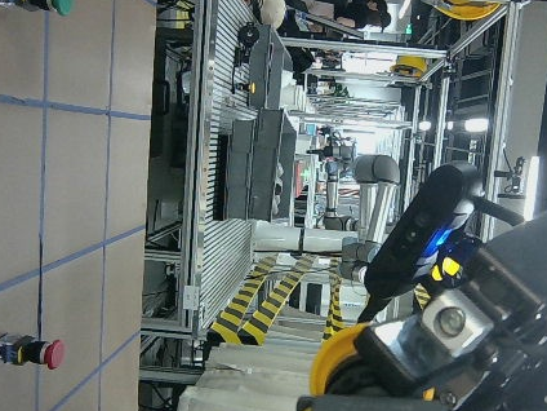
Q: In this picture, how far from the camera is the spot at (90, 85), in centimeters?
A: 102.2 cm
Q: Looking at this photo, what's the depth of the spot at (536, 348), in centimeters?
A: 23.3 cm
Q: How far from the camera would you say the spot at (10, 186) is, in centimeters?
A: 80.6 cm
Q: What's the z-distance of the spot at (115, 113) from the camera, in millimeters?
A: 1140 mm
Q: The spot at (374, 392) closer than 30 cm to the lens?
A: yes
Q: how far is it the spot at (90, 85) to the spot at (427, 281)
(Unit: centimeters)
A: 83.1 cm
